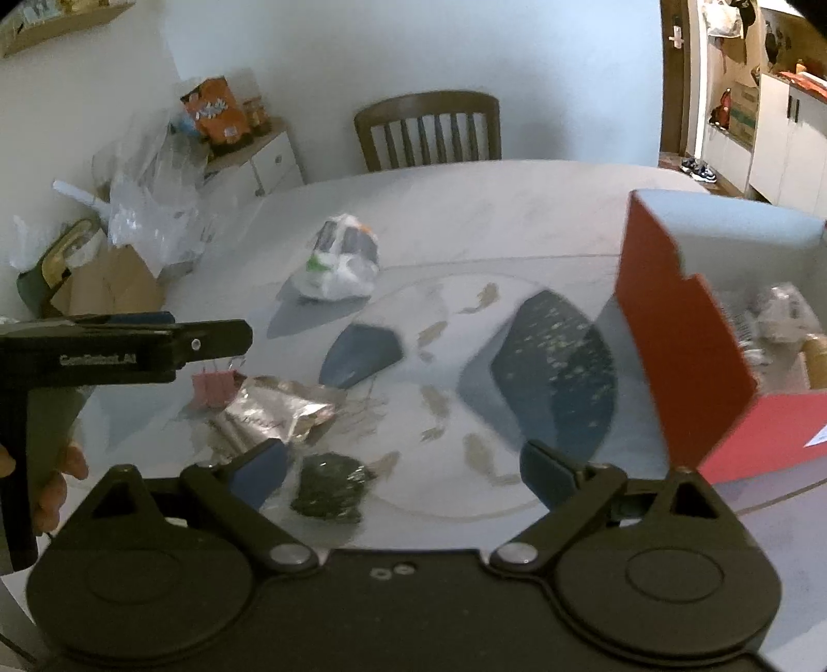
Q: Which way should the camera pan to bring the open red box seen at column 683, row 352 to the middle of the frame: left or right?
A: right
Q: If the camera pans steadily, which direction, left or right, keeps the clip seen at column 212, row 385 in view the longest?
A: left
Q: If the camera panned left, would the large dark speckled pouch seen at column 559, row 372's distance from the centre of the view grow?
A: yes
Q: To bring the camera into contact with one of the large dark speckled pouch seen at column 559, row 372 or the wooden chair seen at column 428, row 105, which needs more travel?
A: the wooden chair
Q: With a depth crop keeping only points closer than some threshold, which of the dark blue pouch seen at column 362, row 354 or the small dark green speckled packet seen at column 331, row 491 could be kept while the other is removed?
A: the small dark green speckled packet
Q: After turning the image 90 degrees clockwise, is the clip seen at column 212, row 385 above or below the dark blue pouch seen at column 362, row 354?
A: above
